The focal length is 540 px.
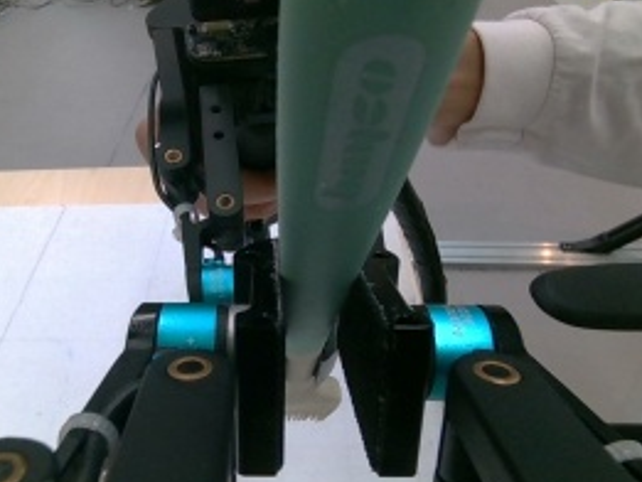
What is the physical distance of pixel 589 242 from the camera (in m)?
1.431

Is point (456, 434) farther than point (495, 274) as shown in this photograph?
No

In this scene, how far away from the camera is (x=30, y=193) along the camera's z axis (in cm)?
61.9

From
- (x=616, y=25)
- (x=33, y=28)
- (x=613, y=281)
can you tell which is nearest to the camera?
(x=616, y=25)

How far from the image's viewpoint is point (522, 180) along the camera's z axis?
168.2cm

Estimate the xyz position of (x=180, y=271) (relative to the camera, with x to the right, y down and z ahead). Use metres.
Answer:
(-0.138, 0.030, 0.513)

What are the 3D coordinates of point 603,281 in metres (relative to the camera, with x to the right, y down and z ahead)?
(0.253, 0.037, 0.512)

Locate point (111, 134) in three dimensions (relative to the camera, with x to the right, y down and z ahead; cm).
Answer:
(-74.9, -38.4, 185.0)

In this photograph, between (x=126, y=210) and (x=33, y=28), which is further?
(x=33, y=28)

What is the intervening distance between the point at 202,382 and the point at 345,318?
0.051 metres

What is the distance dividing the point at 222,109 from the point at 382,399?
0.398 feet

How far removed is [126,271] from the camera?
51.0 centimetres

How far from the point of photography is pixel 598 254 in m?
1.425

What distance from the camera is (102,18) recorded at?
2.691 meters

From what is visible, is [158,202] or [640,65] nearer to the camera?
[640,65]

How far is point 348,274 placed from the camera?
0.093m

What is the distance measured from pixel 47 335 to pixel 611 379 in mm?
1122

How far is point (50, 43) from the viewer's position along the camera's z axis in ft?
8.053

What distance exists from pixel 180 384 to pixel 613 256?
155.1 centimetres

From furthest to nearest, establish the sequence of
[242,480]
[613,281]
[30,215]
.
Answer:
1. [30,215]
2. [613,281]
3. [242,480]

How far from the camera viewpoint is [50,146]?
178.1cm

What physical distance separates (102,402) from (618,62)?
1.042 feet

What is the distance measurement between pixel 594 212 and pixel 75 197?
1.423 metres
